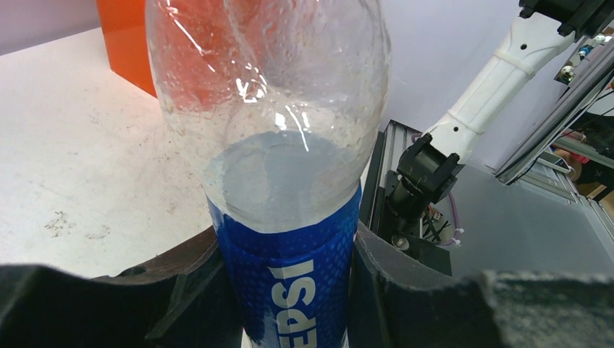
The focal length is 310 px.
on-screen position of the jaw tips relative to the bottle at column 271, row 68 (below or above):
below
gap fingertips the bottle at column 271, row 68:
0.096 m
